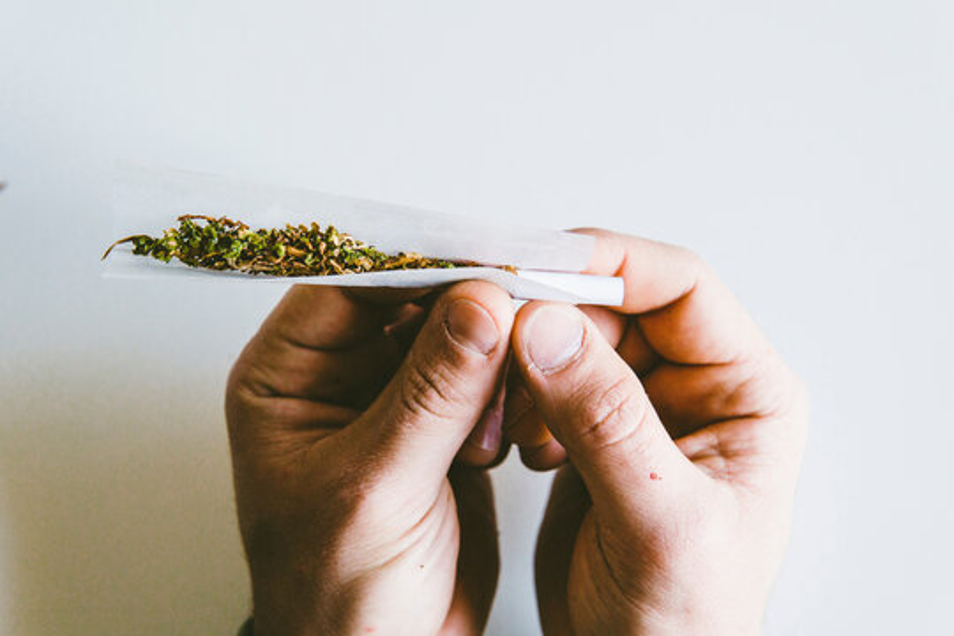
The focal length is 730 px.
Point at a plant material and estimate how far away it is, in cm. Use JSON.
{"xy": [269, 249], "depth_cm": 15.0}
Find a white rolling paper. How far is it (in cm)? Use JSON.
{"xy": [366, 225], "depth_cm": 16.0}
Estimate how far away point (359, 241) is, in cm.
16.0
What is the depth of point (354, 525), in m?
0.167
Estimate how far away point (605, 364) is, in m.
0.162
